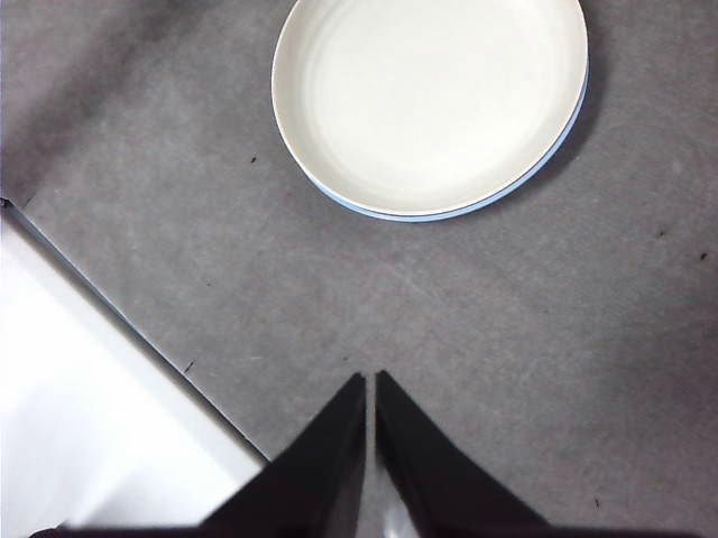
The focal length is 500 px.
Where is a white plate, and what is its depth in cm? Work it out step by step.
Position in the image: (432, 101)
Edges: (274, 110), (580, 110)
Size in pixels = 580 - 274 = 306 px
Physical size ≈ 19.7 cm
Depth = focal length * physical size / size in pixels = 500 * 19.7 / 306 = 32.2 cm
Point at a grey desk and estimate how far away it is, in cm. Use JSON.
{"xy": [539, 337], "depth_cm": 29.8}
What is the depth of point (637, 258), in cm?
29.3
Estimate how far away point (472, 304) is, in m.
0.313
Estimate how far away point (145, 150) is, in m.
0.415
